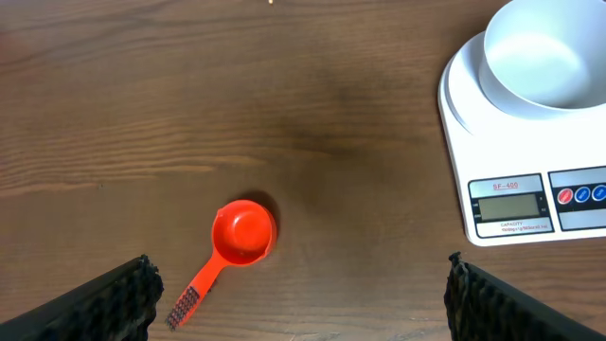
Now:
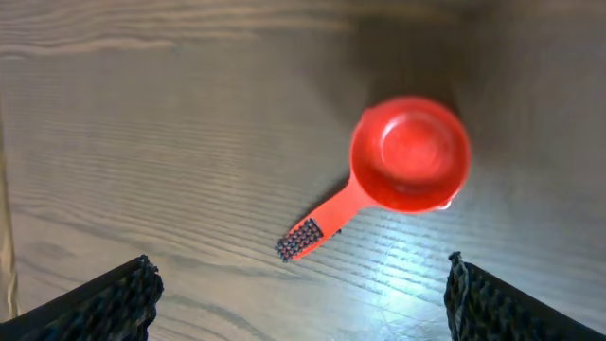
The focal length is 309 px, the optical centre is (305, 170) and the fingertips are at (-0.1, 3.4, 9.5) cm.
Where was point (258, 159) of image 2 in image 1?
[156, 256]
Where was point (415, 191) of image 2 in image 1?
[251, 254]
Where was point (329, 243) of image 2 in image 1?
[204, 307]
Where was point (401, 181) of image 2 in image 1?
[244, 249]
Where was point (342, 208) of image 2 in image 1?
[210, 272]
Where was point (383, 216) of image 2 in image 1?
[239, 278]
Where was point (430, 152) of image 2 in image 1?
[257, 232]
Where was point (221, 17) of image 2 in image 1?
[134, 167]
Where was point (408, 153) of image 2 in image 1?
[246, 234]
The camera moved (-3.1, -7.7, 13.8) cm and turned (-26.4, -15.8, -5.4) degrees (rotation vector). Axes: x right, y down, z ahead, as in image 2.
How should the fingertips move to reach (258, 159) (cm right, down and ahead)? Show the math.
Match in image 1: (156, 256)
Lens distortion: small
With the camera's turn undone = (156, 256) rotated by (26.4, 15.8, 5.4) degrees = (253, 100)
Parallax in y = 100 - 159 = -59 px
Pixels from centre = 100 - 170 = -70 px
Depth = (focal length * move down - pixels from centre * move ahead) / parallax = (309 * (-7.7) - (-70) * 13.8) / (-59) = (-2379.3 - (-966)) / (-59) = -1413.3 / (-59) = 24.0 cm
Right of the camera = (x - centre x) * depth / focal length = (258 - 305) * 24.0 / 309 = -3.7 cm
Down from the camera = (y - centre y) * depth / focal length = (159 - 170) * 24.0 / 309 = -0.9 cm
Offset = (right, down, depth) - fingertips = (-3.7, -0.9, 24.0) - (-0.1, 3.4, 9.5) = (-3.6, -4.3, 14.5) cm
If I closed now, would that point be between the fingertips? no
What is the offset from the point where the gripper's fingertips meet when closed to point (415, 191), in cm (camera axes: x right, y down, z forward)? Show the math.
Match in image 1: (251, 254)
Lens distortion: small
With the camera's turn undone = (251, 254) rotated by (26.4, 15.8, 5.4) degrees = (338, 107)
Parallax in y = 107 - 191 = -84 px
Pixels from centre = 107 - 170 = -63 px
Depth = (focal length * move down - pixels from centre * move ahead) / parallax = (309 * (-7.7) - (-63) * 13.8) / (-84) = (-2379.3 - (-869.4)) / (-84) = -1509.9 / (-84) = 18.0 cm
Right of the camera = (x - centre x) * depth / focal length = (415 - 305) * 18.0 / 309 = 6.4 cm
Down from the camera = (y - centre y) * depth / focal length = (191 - 170) * 18.0 / 309 = 1.2 cm
Offset = (right, down, depth) - fingertips = (6.4, 1.2, 18.0) - (-0.1, 3.4, 9.5) = (6.5, -2.2, 8.5) cm
If I closed now, would that point be between the fingertips? no
